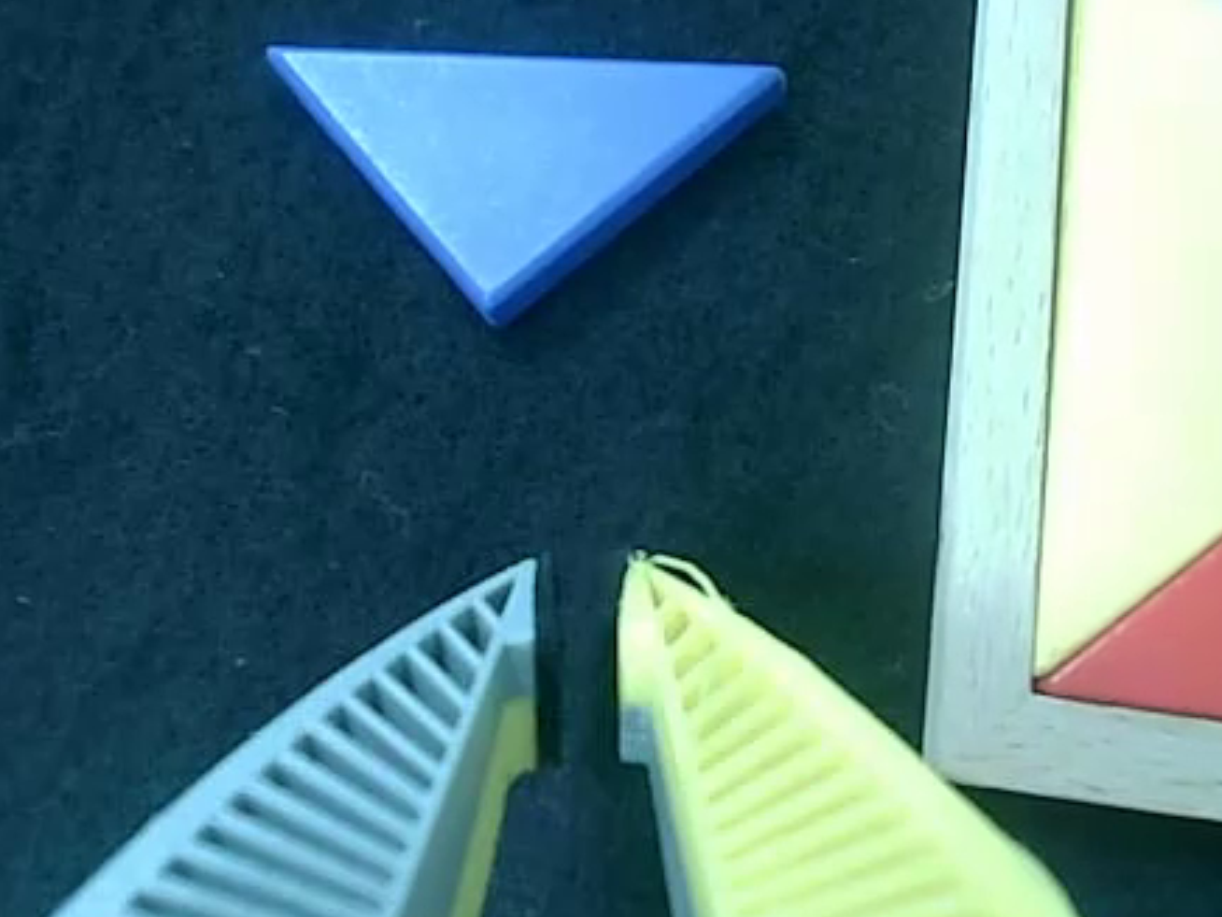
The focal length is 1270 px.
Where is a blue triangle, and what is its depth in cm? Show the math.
Position in the image: (514, 161)
Edge pixels: (517, 313), (527, 58)
Apparent size = √((527 - 517)² + (313 - 58)²) = 255 px
Real size ≈ 3.2 cm
Distance from the camera = focal length · real size / apparent size = 1270 · 3.2 / 255 = 15.9 cm
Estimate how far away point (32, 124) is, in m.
0.171
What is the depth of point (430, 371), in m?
0.157
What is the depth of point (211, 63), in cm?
17.1
